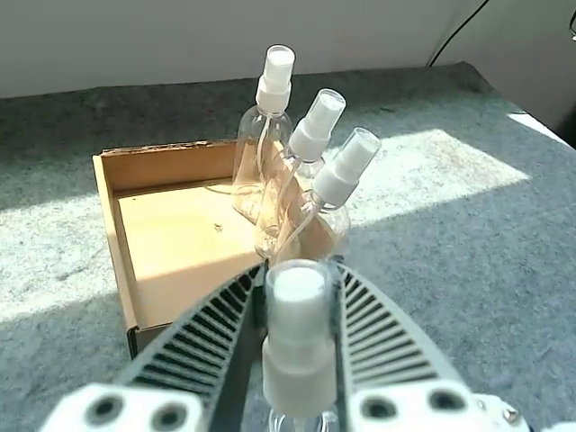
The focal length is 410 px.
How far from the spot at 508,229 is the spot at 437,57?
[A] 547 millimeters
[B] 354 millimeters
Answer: B
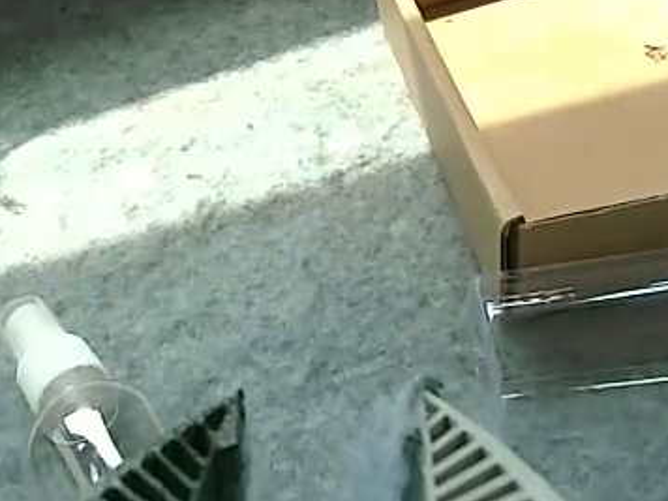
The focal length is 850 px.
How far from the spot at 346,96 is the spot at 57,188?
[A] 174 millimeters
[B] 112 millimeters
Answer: B
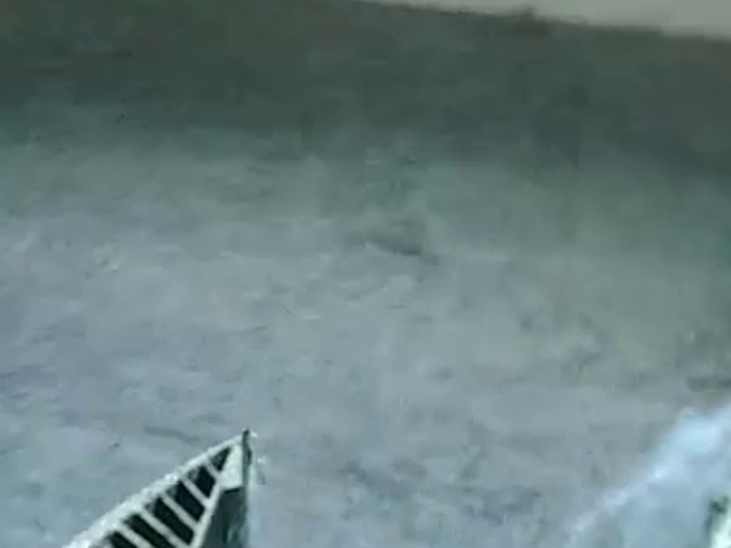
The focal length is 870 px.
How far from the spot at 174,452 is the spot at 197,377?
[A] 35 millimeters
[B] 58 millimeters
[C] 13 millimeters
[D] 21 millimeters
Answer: A
